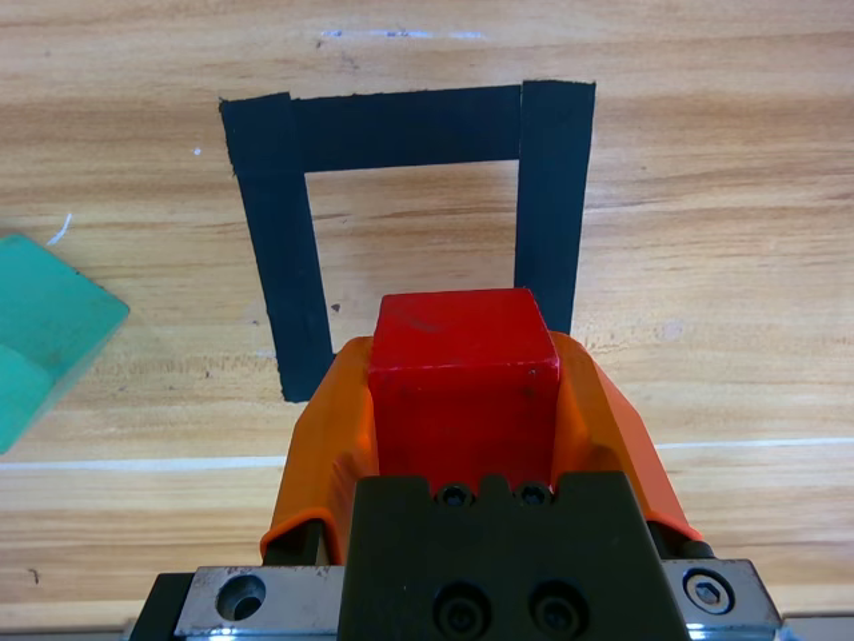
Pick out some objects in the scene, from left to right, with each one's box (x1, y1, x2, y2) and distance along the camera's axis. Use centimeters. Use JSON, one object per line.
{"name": "green block", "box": [0, 235, 128, 453], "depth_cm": 15.0}
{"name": "black tape square", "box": [220, 81, 595, 402], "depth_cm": 14.8}

